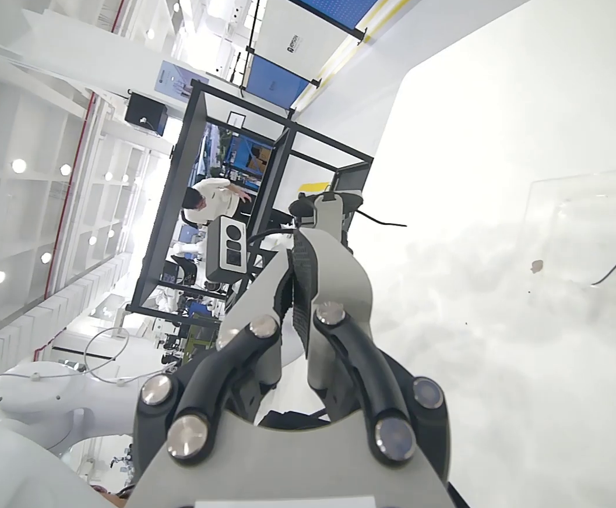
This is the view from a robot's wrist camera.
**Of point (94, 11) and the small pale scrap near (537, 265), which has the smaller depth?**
the small pale scrap near (537, 265)

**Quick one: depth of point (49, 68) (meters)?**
2.535 m

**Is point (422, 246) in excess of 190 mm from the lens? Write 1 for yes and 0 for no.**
1

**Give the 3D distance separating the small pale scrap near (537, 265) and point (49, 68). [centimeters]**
417.4 cm

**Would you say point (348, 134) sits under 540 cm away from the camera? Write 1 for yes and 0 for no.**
1

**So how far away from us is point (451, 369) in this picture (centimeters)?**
34.3 cm

